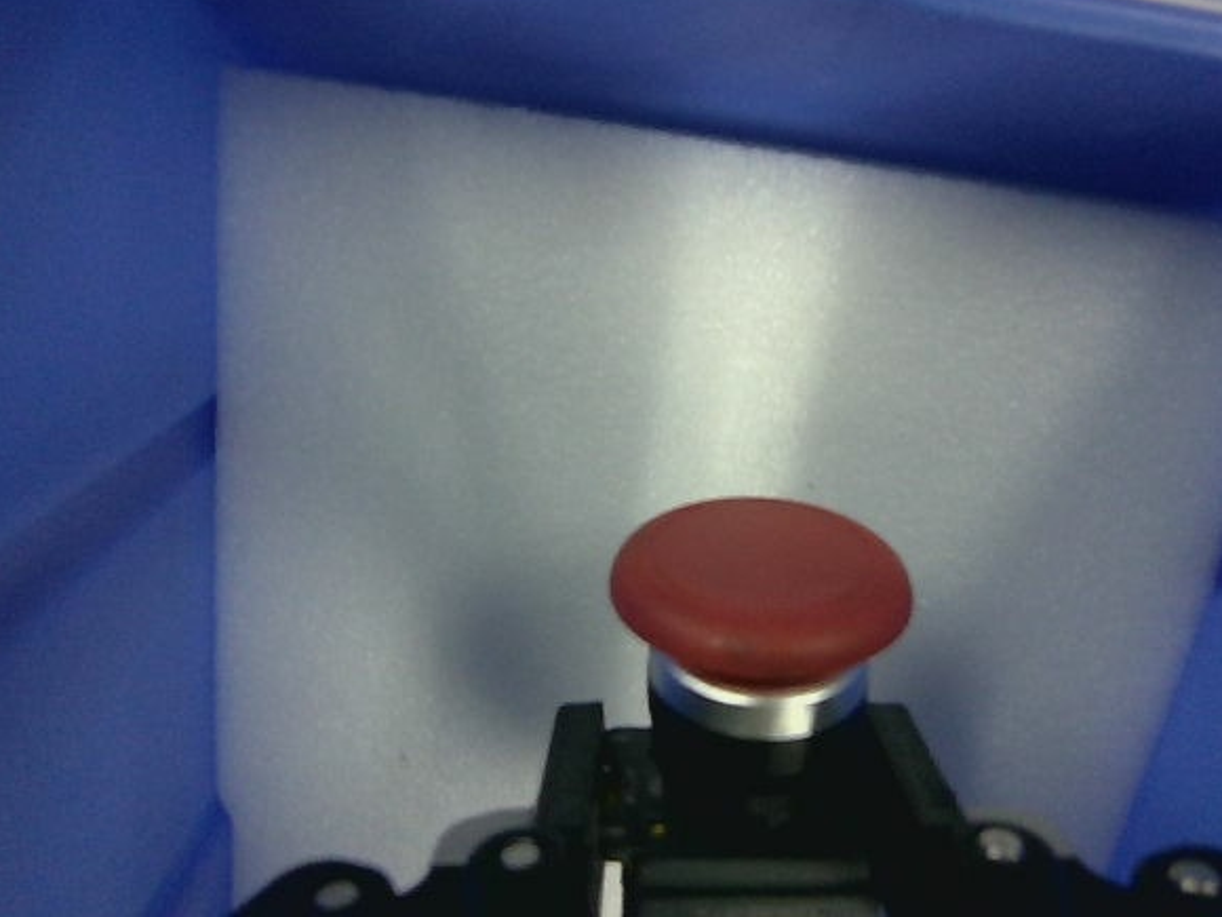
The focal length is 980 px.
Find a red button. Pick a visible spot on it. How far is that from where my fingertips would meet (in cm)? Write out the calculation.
Where the fingertips would meet: at (731, 764), depth ≈ 16.0 cm
Red button: at (761, 591), depth ≈ 13.3 cm
Forward = object depth - fingertip depth = 13.3 - 16.0 = -2.7 cm
Right of the fingertips ≈ 0.2 cm
Down from the fingertips ≈ -3.3 cm
Straight-line distance = √(forward² + right² + down²) = √((-2.7)² + 0.2² + (-3.3)²) = 4.3 cm
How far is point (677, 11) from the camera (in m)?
0.123
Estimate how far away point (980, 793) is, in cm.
18.8
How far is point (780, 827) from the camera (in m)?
0.128
